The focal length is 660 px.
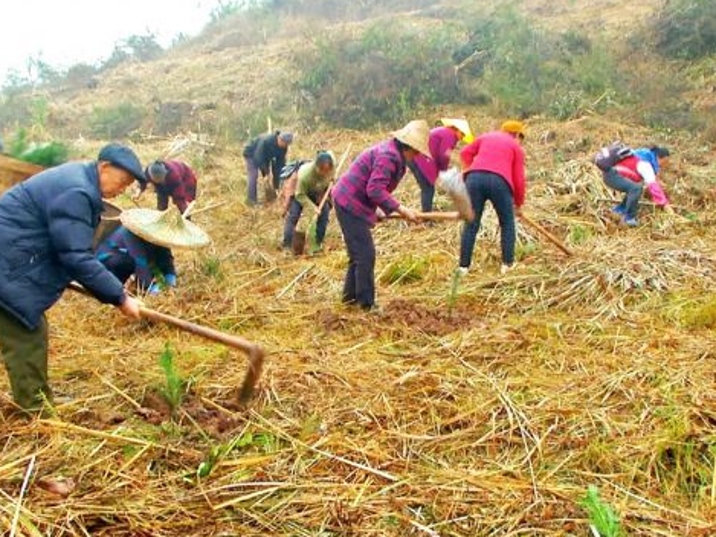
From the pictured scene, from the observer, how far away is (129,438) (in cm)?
293

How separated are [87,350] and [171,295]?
3.53 ft

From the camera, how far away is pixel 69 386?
3.58 metres

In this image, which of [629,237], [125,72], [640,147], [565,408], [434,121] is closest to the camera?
[565,408]

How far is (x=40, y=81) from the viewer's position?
70.5 feet

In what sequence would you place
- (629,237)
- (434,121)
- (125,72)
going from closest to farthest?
(629,237) < (434,121) < (125,72)

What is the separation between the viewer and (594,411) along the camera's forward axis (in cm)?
315

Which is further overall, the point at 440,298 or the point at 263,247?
the point at 263,247

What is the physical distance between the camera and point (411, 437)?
304 cm

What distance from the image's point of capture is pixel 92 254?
117 inches

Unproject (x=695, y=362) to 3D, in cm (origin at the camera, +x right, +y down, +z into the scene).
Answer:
(189, 53, 357)

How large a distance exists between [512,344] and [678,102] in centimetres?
780

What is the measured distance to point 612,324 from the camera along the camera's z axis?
4.34 meters

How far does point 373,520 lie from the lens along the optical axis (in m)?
2.48

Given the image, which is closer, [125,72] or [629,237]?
[629,237]

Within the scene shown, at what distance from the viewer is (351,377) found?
363cm

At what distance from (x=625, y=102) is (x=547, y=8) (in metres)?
6.93

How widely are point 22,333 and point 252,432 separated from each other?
110cm

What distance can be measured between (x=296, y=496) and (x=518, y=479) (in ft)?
2.97

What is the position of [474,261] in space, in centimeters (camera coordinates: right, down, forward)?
(105, -6, 588)

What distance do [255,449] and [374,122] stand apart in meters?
9.57

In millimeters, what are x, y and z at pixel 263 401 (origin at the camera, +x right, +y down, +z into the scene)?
(-461, 657, 3312)
